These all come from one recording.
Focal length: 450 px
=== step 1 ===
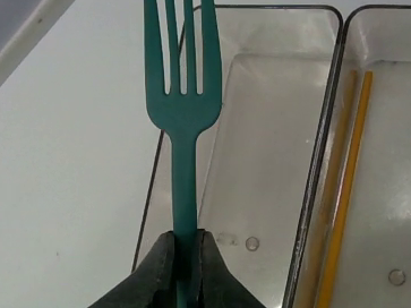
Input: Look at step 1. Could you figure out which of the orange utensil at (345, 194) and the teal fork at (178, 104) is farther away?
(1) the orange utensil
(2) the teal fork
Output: 1
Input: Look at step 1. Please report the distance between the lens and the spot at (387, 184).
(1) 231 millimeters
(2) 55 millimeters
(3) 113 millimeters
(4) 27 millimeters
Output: 1
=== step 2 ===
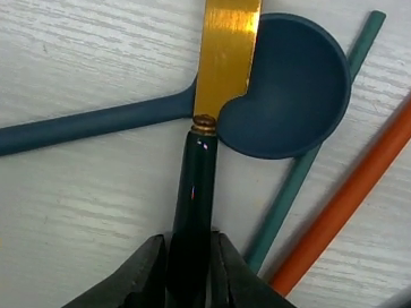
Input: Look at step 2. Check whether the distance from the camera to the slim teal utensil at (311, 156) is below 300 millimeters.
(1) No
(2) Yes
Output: 2
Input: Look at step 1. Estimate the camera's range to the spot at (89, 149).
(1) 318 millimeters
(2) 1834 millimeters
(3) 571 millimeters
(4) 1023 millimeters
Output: 1
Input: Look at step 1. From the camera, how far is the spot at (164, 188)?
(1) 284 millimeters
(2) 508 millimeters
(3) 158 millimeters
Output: 1
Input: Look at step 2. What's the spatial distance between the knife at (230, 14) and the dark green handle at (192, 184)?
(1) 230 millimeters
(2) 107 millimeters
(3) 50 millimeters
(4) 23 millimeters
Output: 3
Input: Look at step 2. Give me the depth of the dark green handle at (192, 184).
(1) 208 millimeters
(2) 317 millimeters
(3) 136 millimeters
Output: 3
